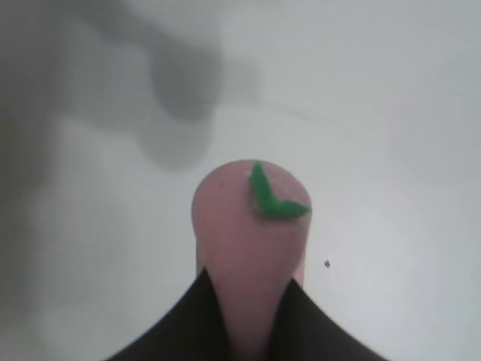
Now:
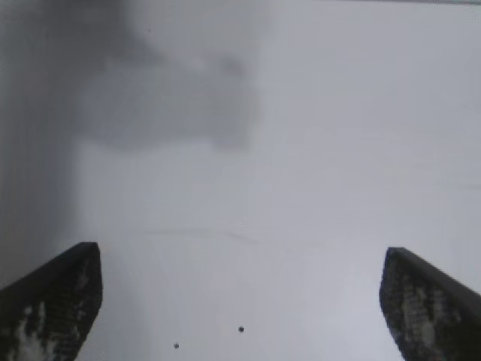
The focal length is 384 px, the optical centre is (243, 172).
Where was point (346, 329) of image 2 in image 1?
[404, 208]
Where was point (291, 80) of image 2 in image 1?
out of view
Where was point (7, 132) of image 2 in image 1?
out of view
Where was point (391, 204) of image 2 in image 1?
[465, 81]
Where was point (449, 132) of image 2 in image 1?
out of view
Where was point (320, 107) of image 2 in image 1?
out of view
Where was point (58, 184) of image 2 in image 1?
[112, 37]
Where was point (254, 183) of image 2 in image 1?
[322, 50]
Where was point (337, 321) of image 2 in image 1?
[396, 199]
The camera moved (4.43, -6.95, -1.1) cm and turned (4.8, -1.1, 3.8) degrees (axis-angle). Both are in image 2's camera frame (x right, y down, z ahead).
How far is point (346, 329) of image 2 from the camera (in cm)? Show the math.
Same point in image 1: (404, 208)
Lens distortion: small
Corrected for the turn = (404, 208) rotated by (-4.8, 1.1, -3.8) degrees = (418, 230)
Disparity in y = 230 − 329 = -99 px
Pixels from centre = 230 − 172 = 58 px
Depth = (focal length × move down − pixels from centre × move ahead) / disparity = (384 × (-6.95) − 58 × (-1.1)) / (-99) = (-2668.8 − (-63.8)) / (-99) = -2605 / (-99) = 26.3 cm
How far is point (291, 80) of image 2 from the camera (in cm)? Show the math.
Same point in image 1: out of view, so can't triangulate
Depth ≈ 26.9 cm
